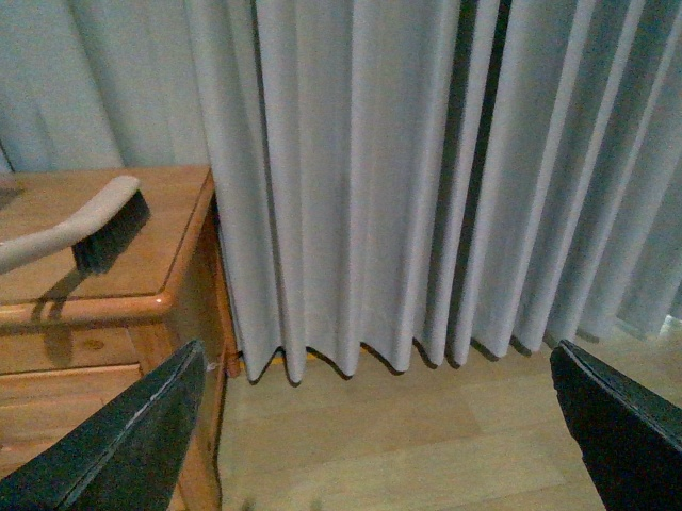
(1) Please say whether the brush handle lies to the right of the robot's hand.
Solution: no
(2) Would a 60 centimeters advance of the TCP along its approach vector fall short of the brush handle?
Solution: no
